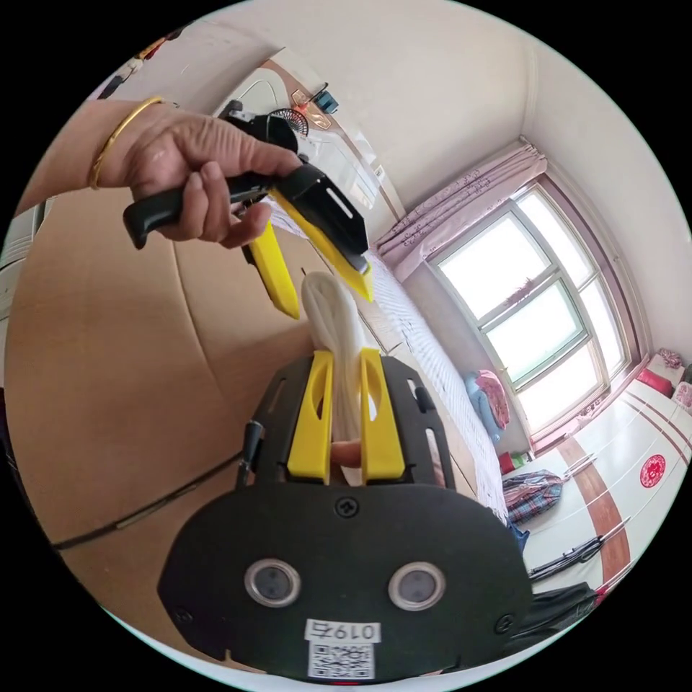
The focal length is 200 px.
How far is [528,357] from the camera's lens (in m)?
2.48

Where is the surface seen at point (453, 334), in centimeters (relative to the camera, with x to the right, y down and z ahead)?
(153.9, -27.2, 271.5)

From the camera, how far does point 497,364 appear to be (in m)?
2.62

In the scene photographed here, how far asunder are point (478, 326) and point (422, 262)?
4.344 ft

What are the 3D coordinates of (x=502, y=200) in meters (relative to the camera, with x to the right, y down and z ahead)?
(2.233, -2.186, 1.905)

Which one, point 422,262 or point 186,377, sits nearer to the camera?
point 186,377

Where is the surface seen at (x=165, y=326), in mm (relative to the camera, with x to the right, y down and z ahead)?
(-238, -35, 200)

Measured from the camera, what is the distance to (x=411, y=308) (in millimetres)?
2218

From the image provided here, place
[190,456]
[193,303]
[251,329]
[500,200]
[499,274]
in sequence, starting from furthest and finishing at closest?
[499,274]
[500,200]
[251,329]
[193,303]
[190,456]

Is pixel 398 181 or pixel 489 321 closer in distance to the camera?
pixel 398 181

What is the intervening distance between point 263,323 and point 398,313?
4.178ft

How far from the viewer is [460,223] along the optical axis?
2.27m

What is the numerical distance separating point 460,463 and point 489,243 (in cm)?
334.0

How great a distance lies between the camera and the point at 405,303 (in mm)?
2073

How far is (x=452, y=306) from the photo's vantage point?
268.4cm

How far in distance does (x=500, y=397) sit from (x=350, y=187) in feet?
9.29

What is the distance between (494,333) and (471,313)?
0.50m

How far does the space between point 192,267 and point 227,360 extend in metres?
0.19

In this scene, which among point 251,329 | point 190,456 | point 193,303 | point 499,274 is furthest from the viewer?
point 499,274

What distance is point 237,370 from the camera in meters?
0.26

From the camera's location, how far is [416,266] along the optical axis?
8.668ft

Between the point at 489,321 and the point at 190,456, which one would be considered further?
the point at 489,321

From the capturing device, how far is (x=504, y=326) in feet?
8.55
